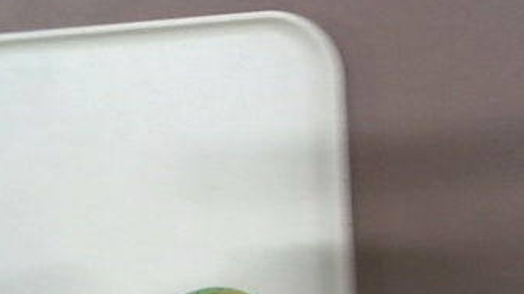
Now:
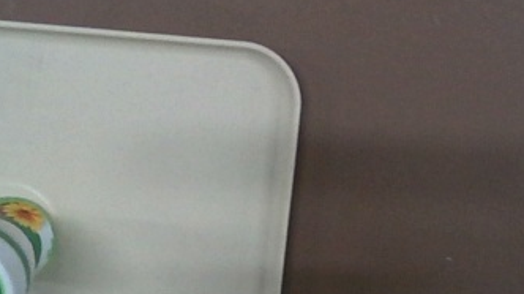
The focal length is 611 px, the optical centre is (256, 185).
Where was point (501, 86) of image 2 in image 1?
out of view
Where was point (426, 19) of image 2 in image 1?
out of view
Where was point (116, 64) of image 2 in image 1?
[129, 63]
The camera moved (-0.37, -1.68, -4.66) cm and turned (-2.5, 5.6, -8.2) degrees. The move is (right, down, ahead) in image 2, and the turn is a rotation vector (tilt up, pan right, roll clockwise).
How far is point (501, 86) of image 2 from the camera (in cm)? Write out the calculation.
Match in image 1: out of view, so can't triangulate
Estimated depth ≈ 36.0 cm
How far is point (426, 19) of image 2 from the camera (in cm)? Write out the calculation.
Match in image 1: out of view, so can't triangulate
Estimated depth ≈ 34.9 cm
